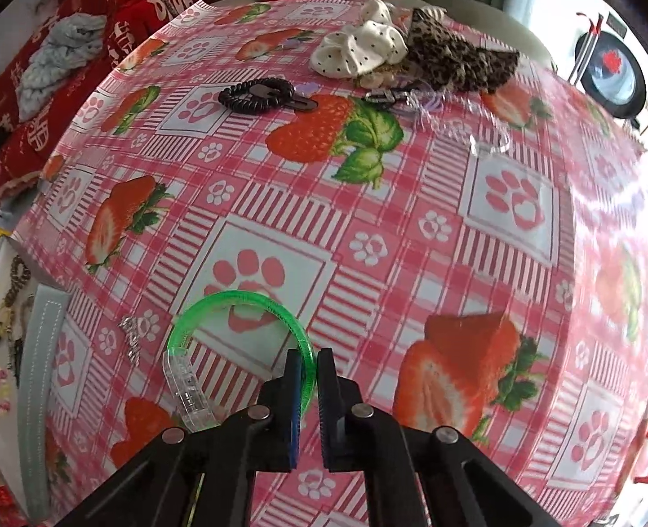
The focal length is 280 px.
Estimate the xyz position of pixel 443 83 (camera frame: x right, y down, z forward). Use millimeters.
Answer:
(95, -142, 169)

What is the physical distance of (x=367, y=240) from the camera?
144 mm

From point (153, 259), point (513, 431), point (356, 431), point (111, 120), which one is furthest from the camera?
point (111, 120)

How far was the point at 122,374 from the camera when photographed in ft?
0.43

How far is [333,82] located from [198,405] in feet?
0.81

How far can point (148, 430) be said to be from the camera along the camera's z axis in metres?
0.12

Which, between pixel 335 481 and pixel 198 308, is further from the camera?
pixel 198 308

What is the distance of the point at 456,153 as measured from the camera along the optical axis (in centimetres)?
16.0

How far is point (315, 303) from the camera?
0.14m

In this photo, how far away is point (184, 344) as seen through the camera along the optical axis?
0.13 m

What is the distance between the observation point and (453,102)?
17.6 cm

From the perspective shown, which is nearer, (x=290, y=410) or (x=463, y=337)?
(x=290, y=410)

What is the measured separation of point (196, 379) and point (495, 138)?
25.4 centimetres

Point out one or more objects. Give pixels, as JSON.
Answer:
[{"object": "black coil hair tie", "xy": [256, 94]}, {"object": "white dotted scrunchie", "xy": [359, 49]}, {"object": "leopard scrunchie", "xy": [458, 63]}, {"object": "green bangle", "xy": [242, 305]}]

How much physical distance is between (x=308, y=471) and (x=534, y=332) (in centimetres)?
14.2

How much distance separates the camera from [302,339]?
0.12m

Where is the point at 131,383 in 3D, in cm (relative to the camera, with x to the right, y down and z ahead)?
(-11.8, 7.2, 12.8)

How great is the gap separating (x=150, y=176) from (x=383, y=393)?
217 millimetres
